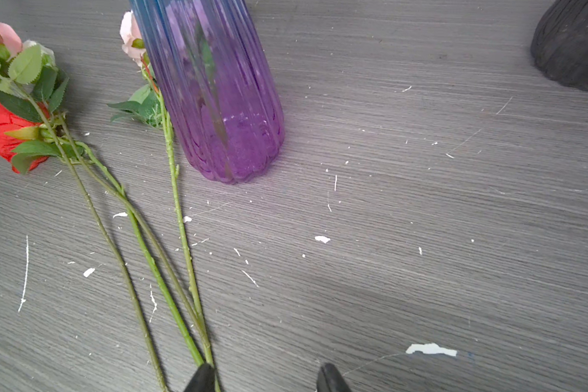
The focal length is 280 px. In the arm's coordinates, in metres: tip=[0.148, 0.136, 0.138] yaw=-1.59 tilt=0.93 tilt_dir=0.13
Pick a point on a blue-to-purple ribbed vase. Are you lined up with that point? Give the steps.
Blue-to-purple ribbed vase: pixel (197, 28)
Going straight down, the gripper lands at: (299, 365)
Error right in the picture ≈ -0.046 m
Error up in the picture ≈ 0.187 m
Picture right, in the arm's axes = (cos(yaw), sin(yaw)) = (cos(-1.59), sin(-1.59)) = (-0.019, -1.000)
Picture up, in the arm's axes = (-sin(yaw), cos(yaw)) = (1.000, -0.019)
Move = error right * picture right + error up * picture up = -0.046 * (-0.019, -1.000) + 0.187 * (1.000, -0.019) = (0.188, 0.042) m
Goal = tip + move = (0.148, 0.136) + (0.188, 0.042) = (0.336, 0.178) m
Length of the move = sqrt(0.188^2 + 0.042^2) = 0.193 m
Lined up (within 0.02 m)? 0.193 >= 0.02, so no
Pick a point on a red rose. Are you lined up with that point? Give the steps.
Red rose: pixel (0, 120)
Going straight down, the gripper lands at: (299, 365)
Error right in the picture ≈ -0.322 m
Error up in the picture ≈ 0.236 m
Picture right, in the arm's axes = (cos(yaw), sin(yaw)) = (cos(-1.59), sin(-1.59)) = (-0.019, -1.000)
Picture up, in the arm's axes = (-sin(yaw), cos(yaw)) = (1.000, -0.019)
Move = error right * picture right + error up * picture up = -0.322 * (-0.019, -1.000) + 0.236 * (1.000, -0.019) = (0.242, 0.318) m
Goal = tip + move = (0.148, 0.136) + (0.242, 0.318) = (0.390, 0.454) m
Length of the move = sqrt(0.242^2 + 0.318^2) = 0.400 m
Lined up (within 0.02 m)? 0.400 >= 0.02, so no
